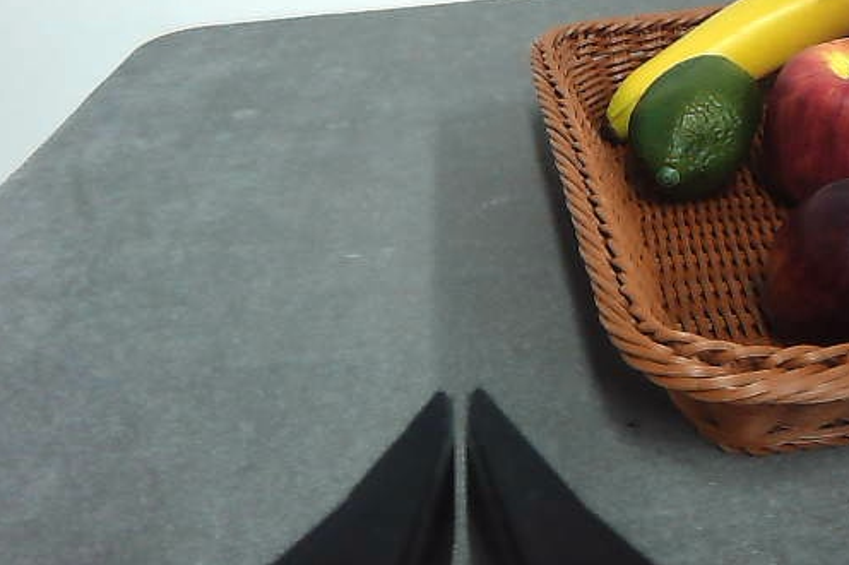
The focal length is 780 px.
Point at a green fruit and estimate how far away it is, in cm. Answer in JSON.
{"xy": [697, 118], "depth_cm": 34.0}
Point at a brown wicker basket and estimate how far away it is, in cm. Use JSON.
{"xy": [675, 269], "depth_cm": 32.7}
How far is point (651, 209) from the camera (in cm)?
36.6
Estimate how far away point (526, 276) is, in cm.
34.9
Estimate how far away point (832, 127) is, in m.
0.312
